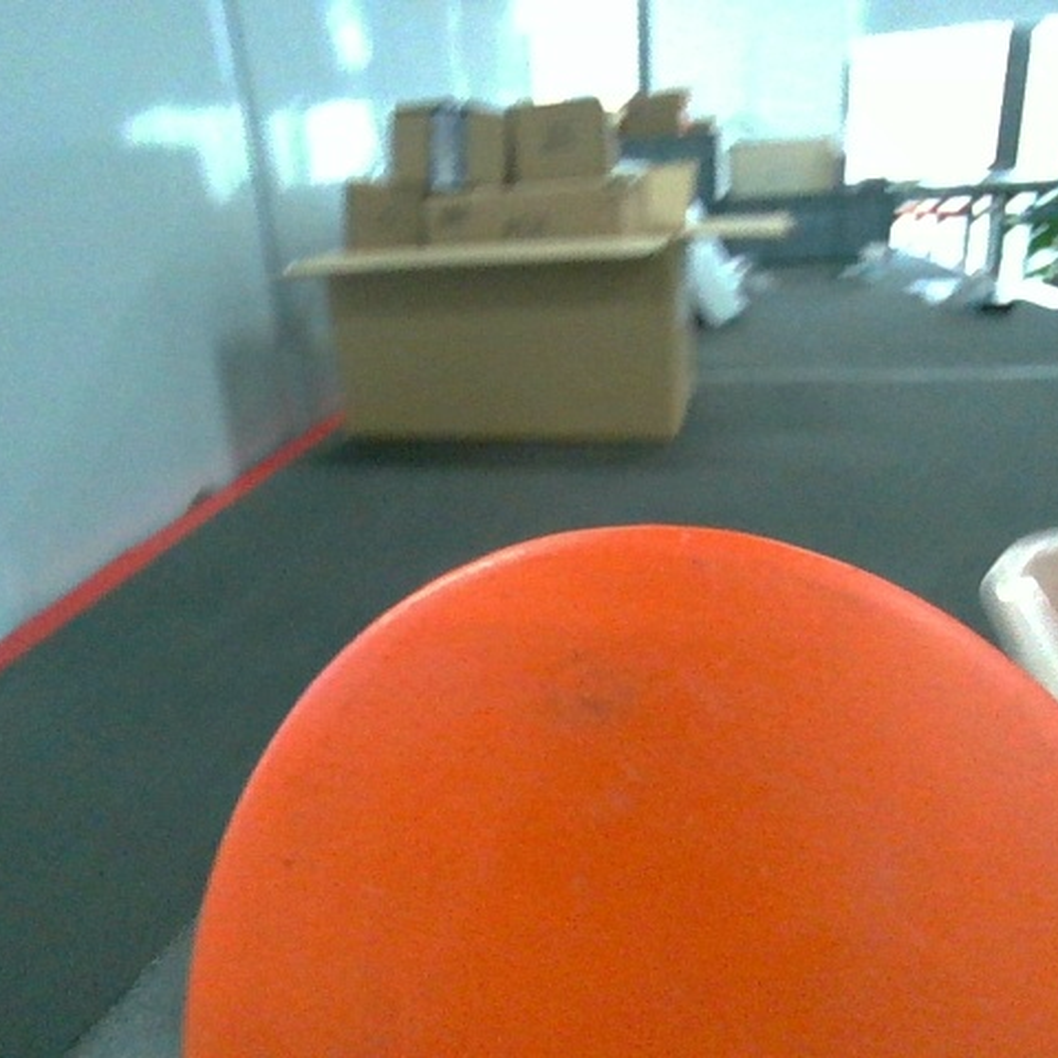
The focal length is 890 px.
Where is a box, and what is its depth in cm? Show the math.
Location: (563, 142)
Opposite edges: (509, 144), (612, 136)
Size in pixels = √((612 - 509)² + (144 - 136)²) = 103 px
Real size ≈ 12.6 cm
Depth = focal length × real size / size in pixels = 890 × 12.6 / 103 = 108.9 cm
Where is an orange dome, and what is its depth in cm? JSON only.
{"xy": [642, 792], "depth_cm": 6.4}
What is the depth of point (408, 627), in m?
0.077
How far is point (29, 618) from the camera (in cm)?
81.5
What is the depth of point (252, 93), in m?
1.175
